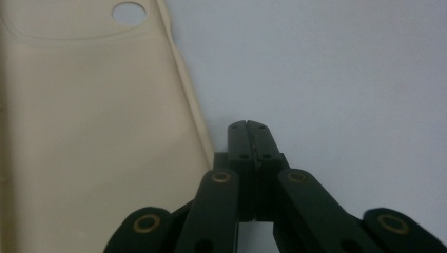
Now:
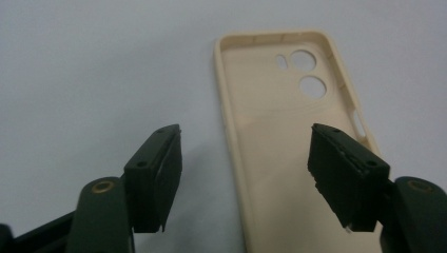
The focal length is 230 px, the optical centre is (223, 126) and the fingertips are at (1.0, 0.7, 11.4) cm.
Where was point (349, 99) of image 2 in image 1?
[163, 22]
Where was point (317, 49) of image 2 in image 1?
out of view
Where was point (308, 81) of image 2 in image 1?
[125, 8]
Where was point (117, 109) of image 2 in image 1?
out of view
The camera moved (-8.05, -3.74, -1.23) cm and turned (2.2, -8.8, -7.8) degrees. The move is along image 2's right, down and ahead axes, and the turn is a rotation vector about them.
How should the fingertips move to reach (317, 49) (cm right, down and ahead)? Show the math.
Same point in image 1: out of view, so can't triangulate
Estimated depth ≈ 16.3 cm
Right of the camera = (x - centre x) · depth / focal length = (317 - 223) · 16.3 / 230 = 6.7 cm
Down from the camera = (y - centre y) · depth / focal length = (49 - 126) · 16.3 / 230 = -5.5 cm
Offset = (right, down, depth) - fingertips = (6.7, -5.5, 16.3) - (1.0, 0.7, 11.4) = (5.7, -6.2, 4.9) cm
Would the fingertips close on that exact spot? no
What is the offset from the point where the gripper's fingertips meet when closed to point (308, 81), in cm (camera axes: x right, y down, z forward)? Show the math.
Same point in image 1: (125, 8)
Lens distortion: small
With the camera's turn undone = (125, 8) rotated by (-2.2, 8.8, 7.8) degrees = (181, 15)
Shift in x = 181 - 308 = -127 px
Pixels from centre = 181 - 223 = -42 px
Depth = (focal length · move right - pixels from centre · move ahead) / shift = (230 · (-8.05) - (-42) · (-1.23)) / (-127) = (-1851.5 - 51.66) / (-127) = -1903.16 / (-127) = 15.0 cm
Right of the camera = (x - centre x) · depth / focal length = (308 - 223) · 15.0 / 230 = 5.5 cm
Down from the camera = (y - centre y) · depth / focal length = (81 - 126) · 15.0 / 230 = -2.9 cm
Offset = (right, down, depth) - fingertips = (5.5, -2.9, 15.0) - (1.0, 0.7, 11.4) = (4.5, -3.6, 3.6) cm
Would the fingertips close on that exact spot? no
